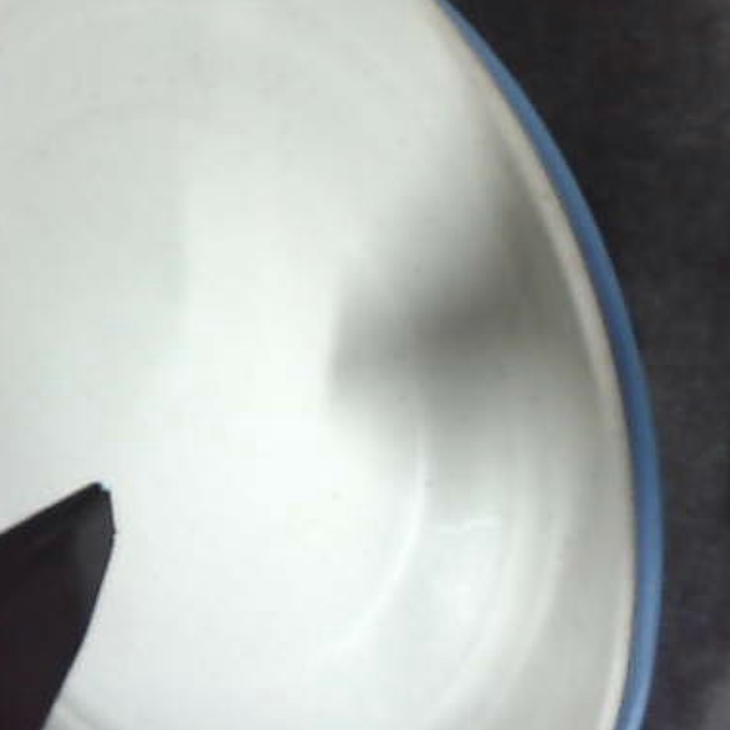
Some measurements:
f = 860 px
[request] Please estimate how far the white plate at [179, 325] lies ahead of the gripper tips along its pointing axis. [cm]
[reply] 5.4 centimetres
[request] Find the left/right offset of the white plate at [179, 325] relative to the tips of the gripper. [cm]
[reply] 4.9 centimetres left
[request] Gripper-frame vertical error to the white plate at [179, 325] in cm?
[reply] 0.6 centimetres up
